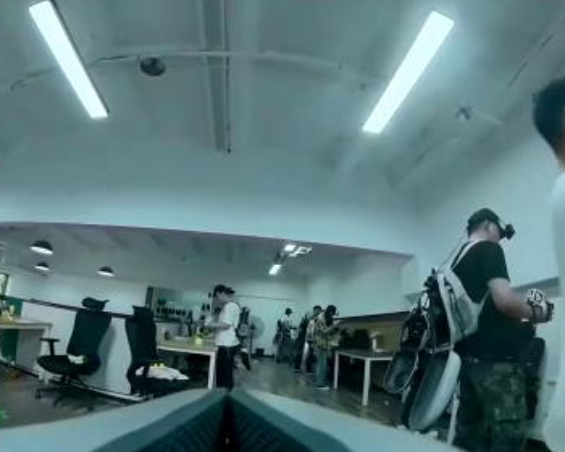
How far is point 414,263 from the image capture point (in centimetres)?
331.7

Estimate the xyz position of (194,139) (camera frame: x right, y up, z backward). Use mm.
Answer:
(-1186, 1247, -3262)

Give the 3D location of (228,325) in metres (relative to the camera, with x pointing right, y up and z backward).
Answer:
(-0.637, -1.204, -2.745)

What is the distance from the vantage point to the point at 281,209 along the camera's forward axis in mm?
3171

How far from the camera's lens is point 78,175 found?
2817mm

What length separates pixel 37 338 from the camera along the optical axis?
1.818 meters

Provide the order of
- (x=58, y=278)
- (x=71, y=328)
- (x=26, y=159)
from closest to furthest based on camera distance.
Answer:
(x=71, y=328)
(x=26, y=159)
(x=58, y=278)

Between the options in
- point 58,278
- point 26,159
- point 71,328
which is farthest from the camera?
point 58,278

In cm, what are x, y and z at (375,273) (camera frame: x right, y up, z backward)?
(171.6, -82.6, -440.1)

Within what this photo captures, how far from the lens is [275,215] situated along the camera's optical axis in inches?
122.92

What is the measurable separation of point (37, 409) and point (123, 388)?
95.5 centimetres

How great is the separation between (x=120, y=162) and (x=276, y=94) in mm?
2287

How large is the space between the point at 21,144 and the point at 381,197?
232.02 inches

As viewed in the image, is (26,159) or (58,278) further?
(58,278)

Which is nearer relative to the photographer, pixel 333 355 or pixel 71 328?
pixel 71 328

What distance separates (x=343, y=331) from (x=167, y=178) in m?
4.641

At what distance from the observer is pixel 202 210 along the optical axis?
9.741 ft

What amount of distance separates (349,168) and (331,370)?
12.110ft

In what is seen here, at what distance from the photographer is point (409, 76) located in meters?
1.710

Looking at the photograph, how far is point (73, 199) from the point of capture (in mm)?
2688

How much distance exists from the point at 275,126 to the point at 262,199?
93.1 centimetres

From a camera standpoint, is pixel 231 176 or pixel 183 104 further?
pixel 231 176

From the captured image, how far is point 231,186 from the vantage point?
3.155 meters
